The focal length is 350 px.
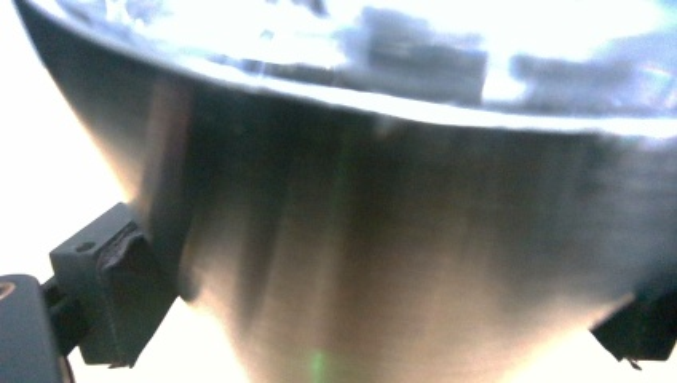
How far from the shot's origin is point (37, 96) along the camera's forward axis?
0.349 meters

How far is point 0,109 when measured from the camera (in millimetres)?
323

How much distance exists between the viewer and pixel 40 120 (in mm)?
319

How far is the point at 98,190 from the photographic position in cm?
26.1

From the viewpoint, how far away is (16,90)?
35.2 centimetres

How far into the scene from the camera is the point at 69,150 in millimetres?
293

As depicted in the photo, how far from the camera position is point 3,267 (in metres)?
0.203

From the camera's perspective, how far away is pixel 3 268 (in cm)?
20.3

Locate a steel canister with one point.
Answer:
(384, 240)
